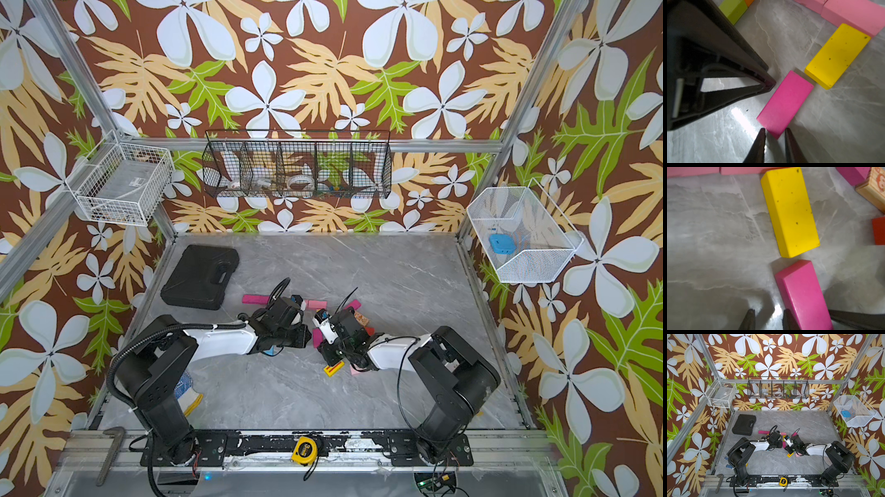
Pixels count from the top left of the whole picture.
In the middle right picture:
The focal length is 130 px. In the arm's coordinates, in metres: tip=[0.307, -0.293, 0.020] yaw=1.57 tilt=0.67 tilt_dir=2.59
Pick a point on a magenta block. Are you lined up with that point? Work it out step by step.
Magenta block: pixel (803, 301)
Going straight down, the gripper lands at: (764, 313)
Gap right in the picture ≈ 0.024 m
Gap up in the picture ≈ 0.010 m
Picture right, in the arm's axes = (cos(yaw), sin(yaw)) = (cos(1.57), sin(1.57)) = (0.001, 1.000)
Picture up, in the arm's axes = (-sin(yaw), cos(yaw)) = (-1.000, 0.001)
Move = gap right · picture right + gap up · picture up = 0.024 · (0.001, 1.000) + 0.010 · (-1.000, 0.001) = (-0.010, 0.024) m
Goal = tip + move = (0.307, -0.293) + (-0.010, 0.024) = (0.297, -0.269) m
Distance to move = √((-0.010)² + 0.024²) = 0.026 m
Lined up (within 0.02 m)? 0.026 ≥ 0.02, so no
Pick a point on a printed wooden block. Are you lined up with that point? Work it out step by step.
Printed wooden block: pixel (881, 187)
Going straight down, the gripper lands at: (764, 313)
Gap right in the picture ≈ 0.126 m
Gap up in the picture ≈ 0.109 m
Picture right, in the arm's axes = (cos(yaw), sin(yaw)) = (cos(1.57), sin(1.57)) = (0.001, 1.000)
Picture up, in the arm's axes = (-sin(yaw), cos(yaw)) = (-1.000, 0.001)
Move = gap right · picture right + gap up · picture up = 0.126 · (0.001, 1.000) + 0.109 · (-1.000, 0.001) = (-0.109, 0.126) m
Goal = tip + move = (0.307, -0.293) + (-0.109, 0.126) = (0.198, -0.167) m
Distance to move = √((-0.109)² + 0.126²) = 0.167 m
Lined up (within 0.02 m)? 0.167 ≥ 0.02, so no
